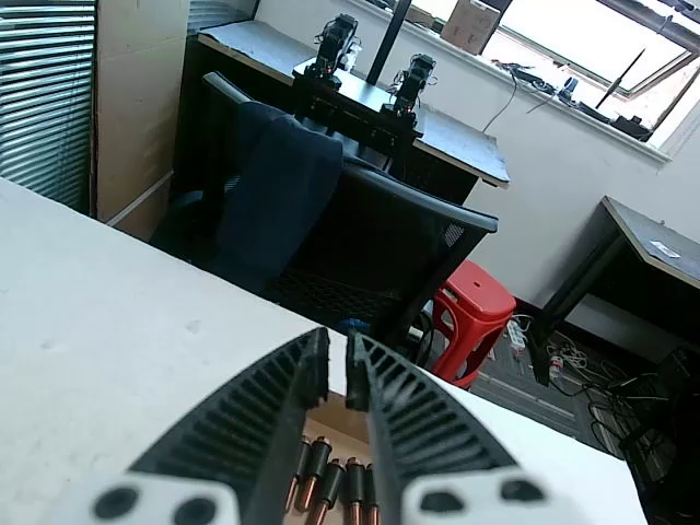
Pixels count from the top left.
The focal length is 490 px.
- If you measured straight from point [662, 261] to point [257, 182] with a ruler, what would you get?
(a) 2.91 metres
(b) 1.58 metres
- b
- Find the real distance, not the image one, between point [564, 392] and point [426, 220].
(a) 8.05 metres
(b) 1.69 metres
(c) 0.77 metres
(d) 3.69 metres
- b
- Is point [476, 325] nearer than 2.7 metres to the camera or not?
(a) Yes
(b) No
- a
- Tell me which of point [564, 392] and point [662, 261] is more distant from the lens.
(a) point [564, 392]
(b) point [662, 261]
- a
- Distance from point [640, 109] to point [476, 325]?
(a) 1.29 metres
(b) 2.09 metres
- a
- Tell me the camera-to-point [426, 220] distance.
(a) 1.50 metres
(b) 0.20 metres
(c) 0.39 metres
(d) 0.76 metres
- d
